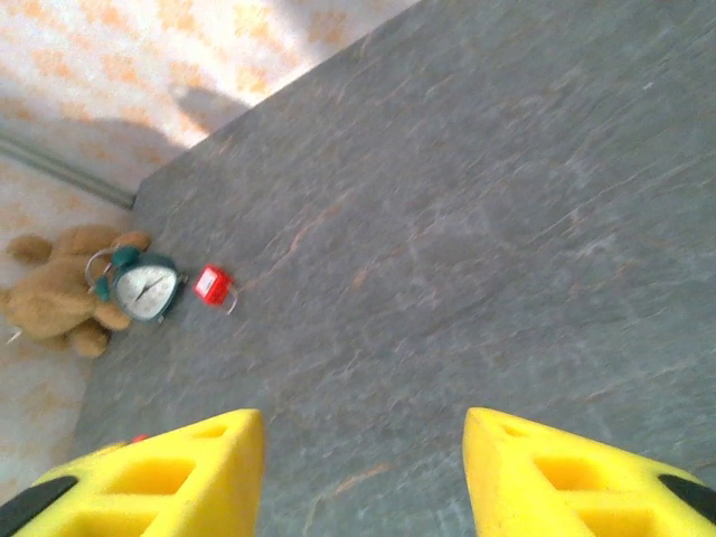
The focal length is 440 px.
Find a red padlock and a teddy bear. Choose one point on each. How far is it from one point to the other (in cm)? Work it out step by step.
Red padlock: at (215, 284), depth ≈ 53.1 cm
Teddy bear: at (50, 304), depth ≈ 60.6 cm
Offset across the image ≈ 25.9 cm
Depth offset = 60.6 − 53.1 = 7.5 cm
Total distance = √(offset across the image² + depth offset²) = √(25.9² + 7.5²) = 27.0 cm
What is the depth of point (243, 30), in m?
0.56
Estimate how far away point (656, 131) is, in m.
0.30
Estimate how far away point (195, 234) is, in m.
0.65
